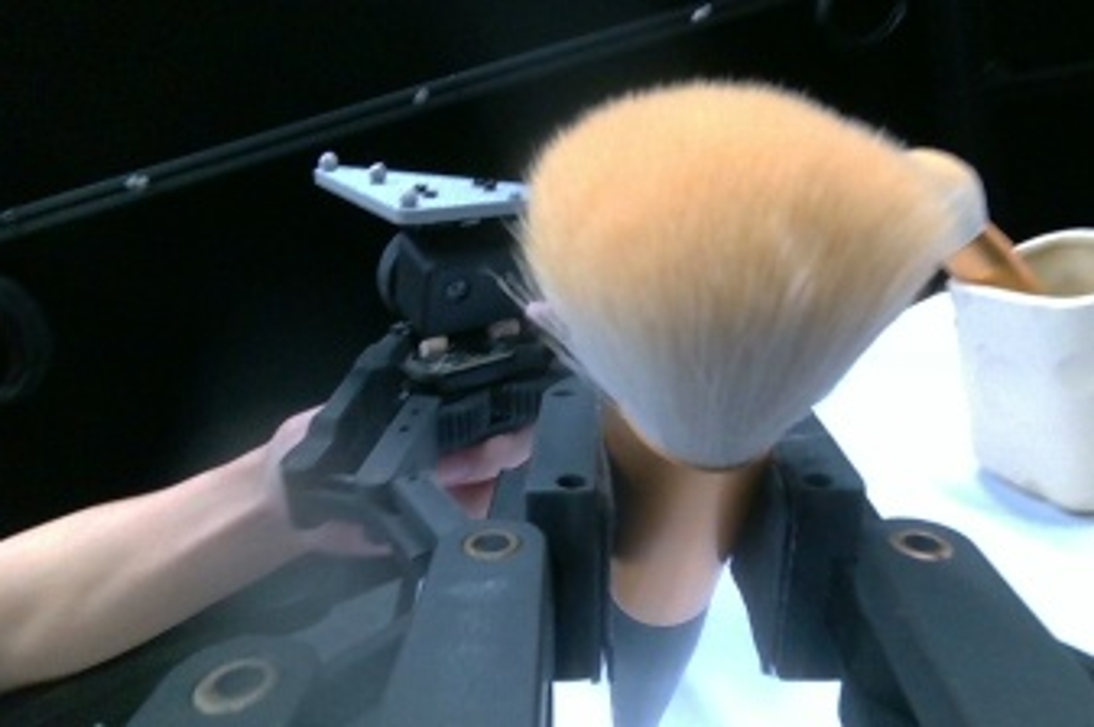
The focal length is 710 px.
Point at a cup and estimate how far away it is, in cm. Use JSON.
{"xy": [1085, 352], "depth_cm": 28.7}
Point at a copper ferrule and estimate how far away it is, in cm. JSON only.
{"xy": [650, 582], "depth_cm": 9.7}
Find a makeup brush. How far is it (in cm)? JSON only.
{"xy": [741, 228], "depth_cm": 5.5}
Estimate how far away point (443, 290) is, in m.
0.23
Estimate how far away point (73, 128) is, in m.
1.09
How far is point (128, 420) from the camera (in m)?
1.25
